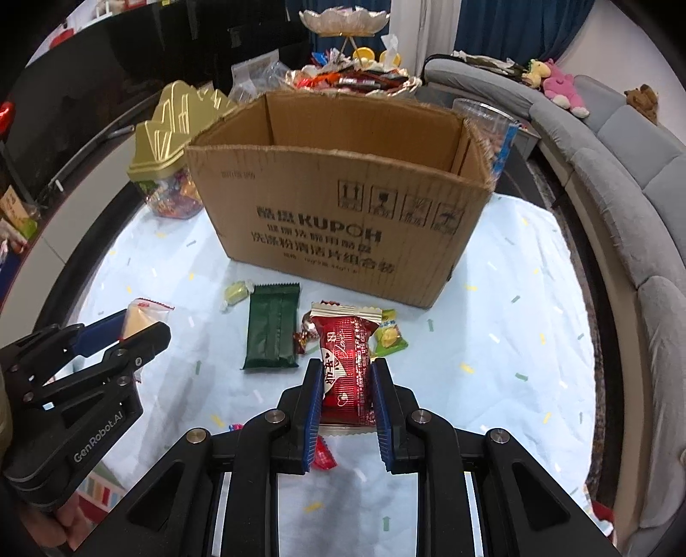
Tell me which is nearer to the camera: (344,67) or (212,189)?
(212,189)

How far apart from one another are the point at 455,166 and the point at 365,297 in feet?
0.546

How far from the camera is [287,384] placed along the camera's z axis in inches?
8.54

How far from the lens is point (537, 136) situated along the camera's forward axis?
1035mm

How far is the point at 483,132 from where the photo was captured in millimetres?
256

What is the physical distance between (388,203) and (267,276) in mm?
167

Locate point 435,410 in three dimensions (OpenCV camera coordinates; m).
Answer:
(0.076, 0.100, 0.204)

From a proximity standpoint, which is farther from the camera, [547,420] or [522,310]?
[522,310]

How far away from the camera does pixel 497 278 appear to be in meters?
0.276

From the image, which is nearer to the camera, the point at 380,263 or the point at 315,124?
the point at 380,263

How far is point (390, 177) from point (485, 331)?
0.187 m

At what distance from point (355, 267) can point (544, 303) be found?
0.239 metres

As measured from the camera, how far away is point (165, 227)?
12.59 inches

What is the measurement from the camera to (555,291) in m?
0.266

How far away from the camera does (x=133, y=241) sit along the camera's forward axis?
307mm

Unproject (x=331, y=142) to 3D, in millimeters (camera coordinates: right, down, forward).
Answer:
(-18, -176, 270)

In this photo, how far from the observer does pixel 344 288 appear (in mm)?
267

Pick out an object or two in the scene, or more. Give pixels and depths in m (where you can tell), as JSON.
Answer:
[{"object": "gold lid", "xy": [169, 150], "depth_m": 0.246}, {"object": "pink-red candy", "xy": [324, 456], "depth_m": 0.172}, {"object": "grey sofa", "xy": [622, 180]}, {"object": "yellow-green packet", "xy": [388, 336], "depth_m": 0.226}, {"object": "dark green bar packet", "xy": [272, 330], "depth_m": 0.234}, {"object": "small pale green candy", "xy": [236, 292], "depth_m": 0.253}]
